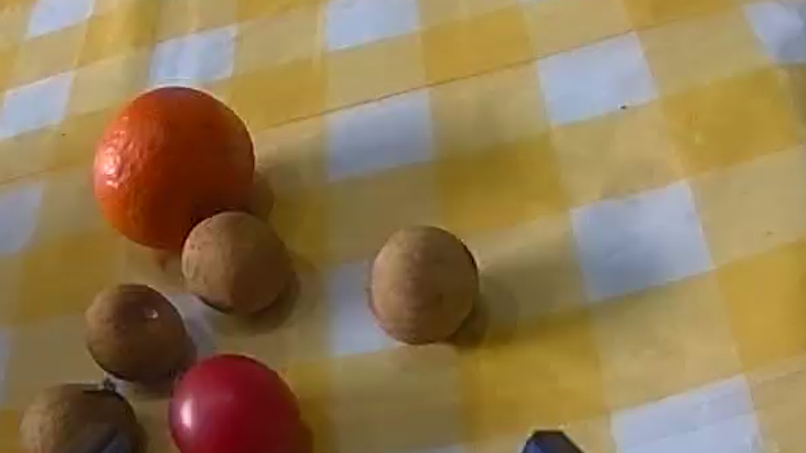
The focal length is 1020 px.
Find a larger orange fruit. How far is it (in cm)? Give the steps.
Pixel: (173, 161)
Edge pixels: (98, 206), (243, 124)
Span in pixels = √((243 - 98)² + (206 - 124)²) = 167 px
Real span ≈ 4.4 cm
Distance = focal length · real span / span in pixels = 1020 · 4.4 / 167 = 26.9 cm
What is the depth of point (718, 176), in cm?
23.4
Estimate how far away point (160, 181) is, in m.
0.255
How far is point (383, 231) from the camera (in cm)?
25.9
